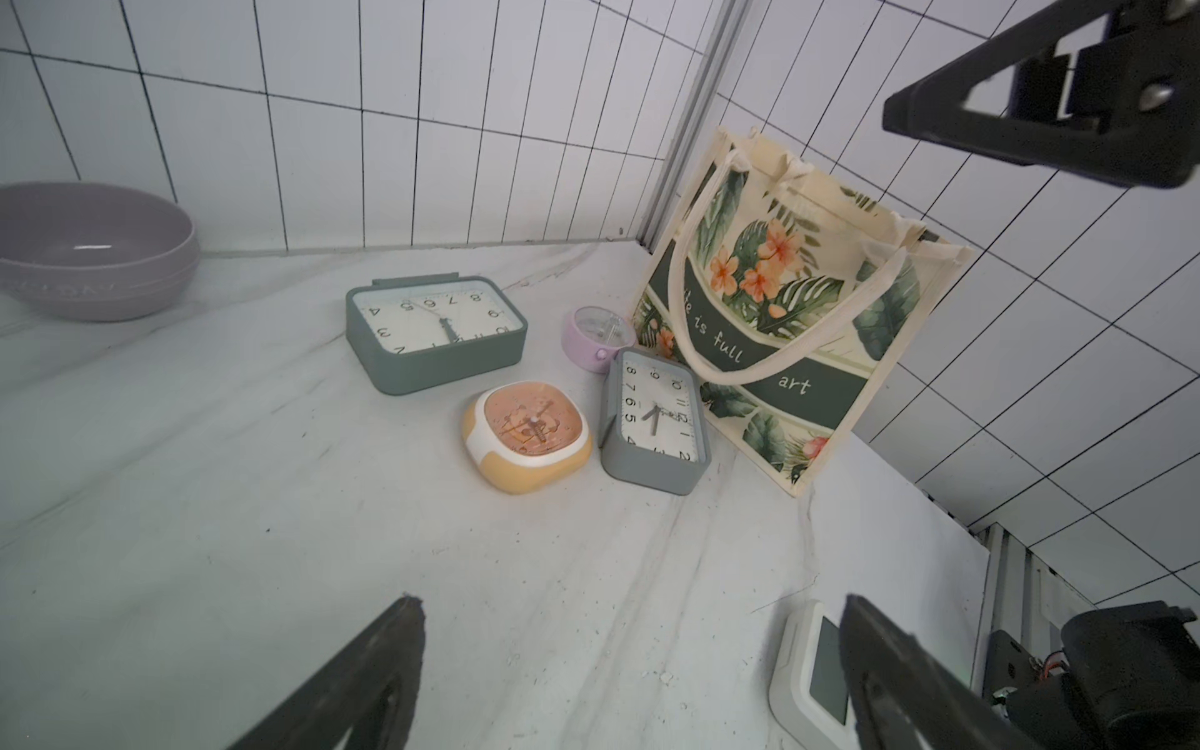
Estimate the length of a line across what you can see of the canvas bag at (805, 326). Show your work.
True size ≈ 26.7 cm
Edges: (659, 240), (886, 374)
Size in the image = √((886 - 659)² + (374 - 240)²) = 264 px
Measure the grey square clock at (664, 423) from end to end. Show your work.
True size ≈ 10.8 cm
Edges: (601, 407), (706, 434)
Size in the image = √((706 - 601)² + (434 - 407)²) = 108 px
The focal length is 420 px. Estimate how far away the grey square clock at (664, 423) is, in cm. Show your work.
Depth = focal length · true size / size in the image = 420 · 10.8 / 108 = 42.0 cm
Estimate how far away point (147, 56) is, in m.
0.333
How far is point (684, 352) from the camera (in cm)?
46.3
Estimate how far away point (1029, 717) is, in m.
0.323
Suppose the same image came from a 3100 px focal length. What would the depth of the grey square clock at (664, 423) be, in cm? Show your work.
Depth = focal length · true size / size in the image = 3100 · 10.8 / 108 = 310.0 cm
